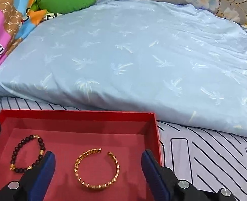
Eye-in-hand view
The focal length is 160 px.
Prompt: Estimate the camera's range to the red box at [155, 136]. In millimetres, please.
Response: 180 mm

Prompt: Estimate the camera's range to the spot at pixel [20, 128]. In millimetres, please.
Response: 225 mm

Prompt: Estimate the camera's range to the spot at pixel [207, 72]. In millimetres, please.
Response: 306 mm

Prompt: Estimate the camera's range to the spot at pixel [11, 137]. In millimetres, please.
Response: 213 mm

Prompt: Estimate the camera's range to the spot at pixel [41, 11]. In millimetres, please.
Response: 562 mm

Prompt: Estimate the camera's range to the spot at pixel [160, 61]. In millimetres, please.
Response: 319 mm

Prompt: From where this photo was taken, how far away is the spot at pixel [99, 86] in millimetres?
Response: 256 mm

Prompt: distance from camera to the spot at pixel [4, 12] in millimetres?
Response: 308 mm

